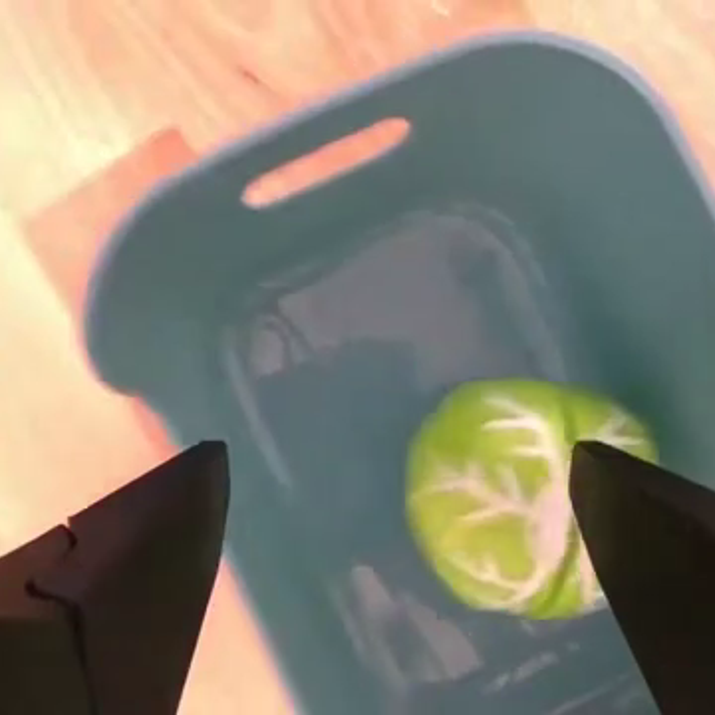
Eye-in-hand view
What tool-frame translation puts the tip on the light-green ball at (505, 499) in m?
0.019 m to the right, 0.008 m down, 0.006 m forward
